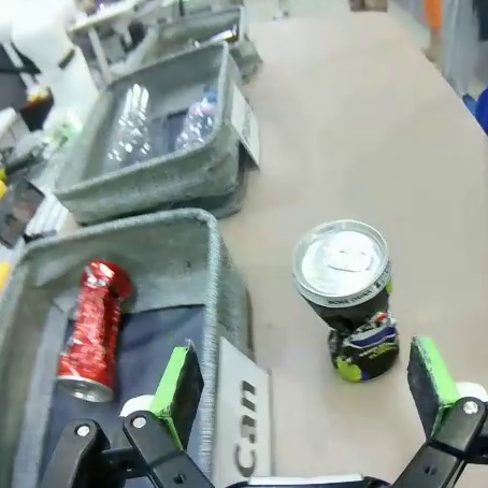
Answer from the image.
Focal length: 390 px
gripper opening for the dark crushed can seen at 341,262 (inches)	1.7
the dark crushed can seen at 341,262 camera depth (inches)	8.4
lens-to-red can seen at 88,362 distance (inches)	10.8
